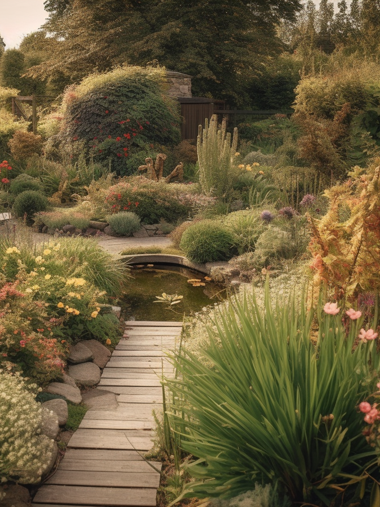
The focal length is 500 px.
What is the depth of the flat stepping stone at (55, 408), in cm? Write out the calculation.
Edge pixels: (60, 398), (60, 426)
Real span ≈ 18.1 cm
Span in pixels = 426 − 398 = 28 px
Depth = focal length × real span / span in pixels = 500 × 18.1 / 28 = 323.2 cm
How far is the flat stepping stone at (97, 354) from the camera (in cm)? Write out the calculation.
Edge pixels: (79, 341), (104, 366)
Real span ≈ 32.2 cm
Span in pixels = √((104 − 79)² + (366 − 341)²) = 35 px
Depth = focal length × real span / span in pixels = 500 × 32.2 / 35 = 460.0 cm
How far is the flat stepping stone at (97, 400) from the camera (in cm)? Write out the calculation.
Edge pixels: (81, 402), (117, 402)
Real span ≈ 27.1 cm
Span in pixels = 117 − 81 = 36 px
Depth = focal length × real span / span in pixels = 500 × 27.1 / 36 = 376.4 cm
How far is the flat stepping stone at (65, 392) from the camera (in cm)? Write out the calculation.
Edge pixels: (47, 385), (81, 398)
Real span ≈ 26.9 cm
Span in pixels = √((81 − 47)² + (398 − 385)²) = 36 px
Depth = focal length × real span / span in pixels = 500 × 26.9 / 36 = 373.6 cm
